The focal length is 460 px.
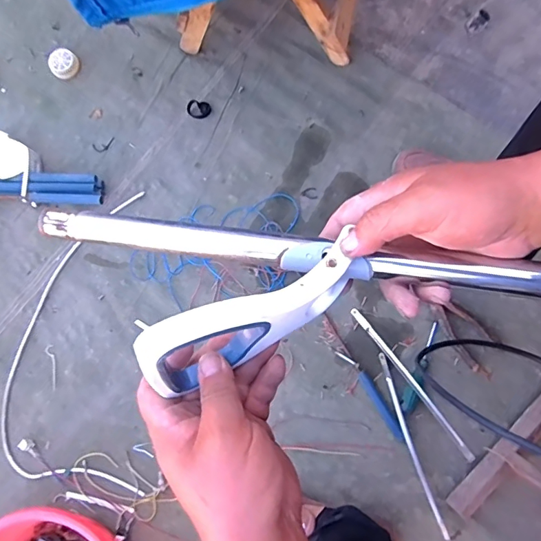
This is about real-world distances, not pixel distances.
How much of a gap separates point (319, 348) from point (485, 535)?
36.9cm

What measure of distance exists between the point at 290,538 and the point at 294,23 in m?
0.828

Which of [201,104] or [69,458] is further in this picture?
[201,104]

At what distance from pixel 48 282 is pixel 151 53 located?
0.455m

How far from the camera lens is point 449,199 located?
0.827 ft

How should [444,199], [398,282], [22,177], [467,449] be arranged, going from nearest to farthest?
[444,199] → [398,282] → [467,449] → [22,177]

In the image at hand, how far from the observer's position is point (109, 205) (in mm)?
790

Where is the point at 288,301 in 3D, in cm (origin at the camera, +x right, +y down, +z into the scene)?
(1.1, 1.9, 28.0)

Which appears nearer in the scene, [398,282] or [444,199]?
[444,199]

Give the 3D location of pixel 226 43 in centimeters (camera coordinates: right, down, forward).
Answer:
(-8.1, -41.5, 83.7)

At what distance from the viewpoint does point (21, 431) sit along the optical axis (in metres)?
0.741

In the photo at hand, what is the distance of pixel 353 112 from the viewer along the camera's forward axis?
2.590ft

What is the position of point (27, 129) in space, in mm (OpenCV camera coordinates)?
(-435, -253, 820)

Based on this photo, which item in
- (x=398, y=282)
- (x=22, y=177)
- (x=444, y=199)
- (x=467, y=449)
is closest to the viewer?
(x=444, y=199)

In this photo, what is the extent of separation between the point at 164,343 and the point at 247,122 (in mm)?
631

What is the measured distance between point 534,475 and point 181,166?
0.723 m

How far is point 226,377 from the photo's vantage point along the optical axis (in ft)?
0.976

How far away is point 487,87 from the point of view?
2.558 ft

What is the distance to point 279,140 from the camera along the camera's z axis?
0.799 m

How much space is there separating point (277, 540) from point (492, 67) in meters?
0.819

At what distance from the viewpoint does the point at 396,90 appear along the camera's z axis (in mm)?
778

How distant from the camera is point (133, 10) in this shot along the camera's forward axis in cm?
57.0

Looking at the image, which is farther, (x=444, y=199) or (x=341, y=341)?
(x=341, y=341)
